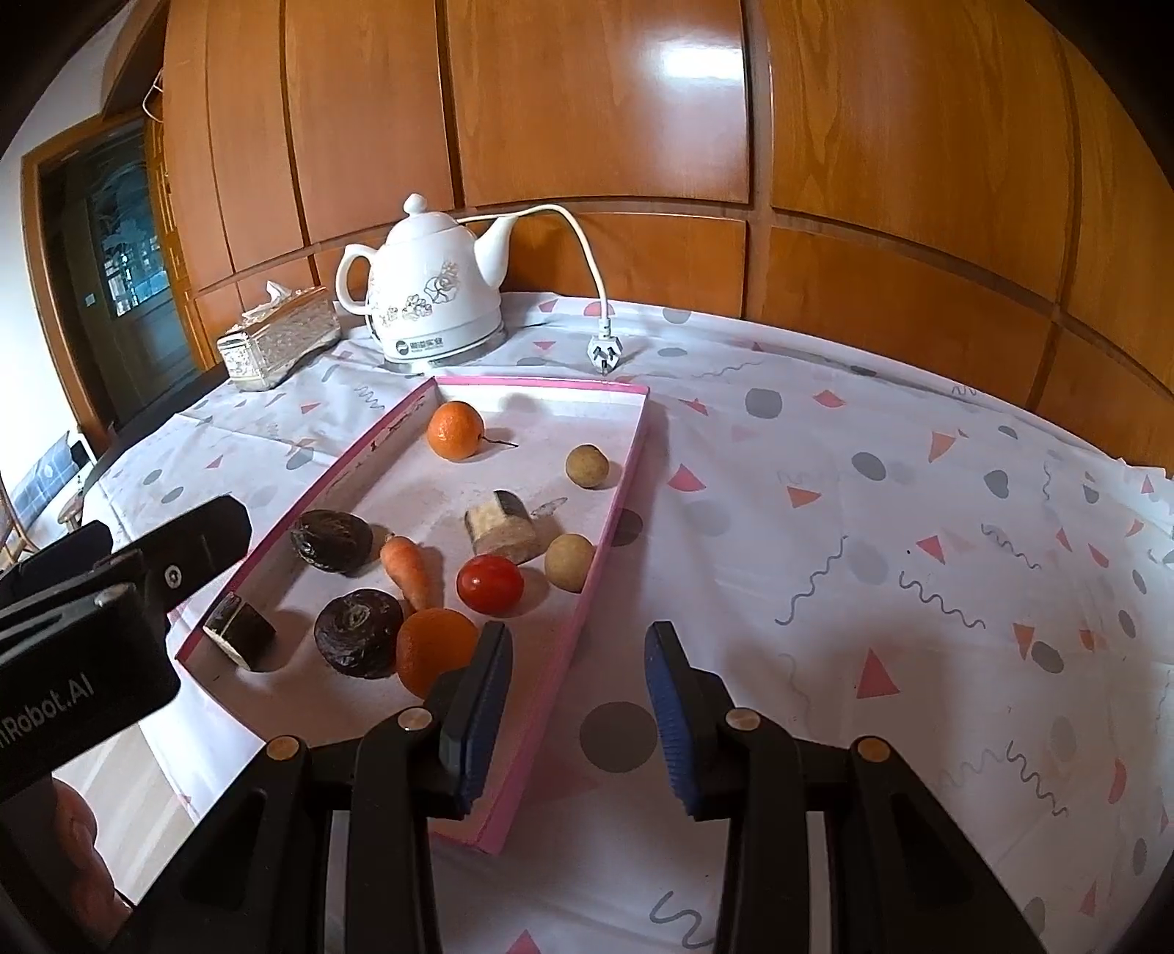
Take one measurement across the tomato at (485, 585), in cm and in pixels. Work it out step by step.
True size ~ 3.1 cm
Edges: (456, 585), (523, 585)
Size in the image = 523 - 456 = 67 px
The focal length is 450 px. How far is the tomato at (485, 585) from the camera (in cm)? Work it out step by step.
Depth = focal length * true size / size in the image = 450 * 3.1 / 67 = 20.8 cm
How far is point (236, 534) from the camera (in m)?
0.10
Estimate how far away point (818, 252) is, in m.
0.37
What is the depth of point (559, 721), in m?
0.17
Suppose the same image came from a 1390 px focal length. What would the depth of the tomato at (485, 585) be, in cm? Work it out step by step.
Depth = focal length * true size / size in the image = 1390 * 3.1 / 67 = 64.3 cm
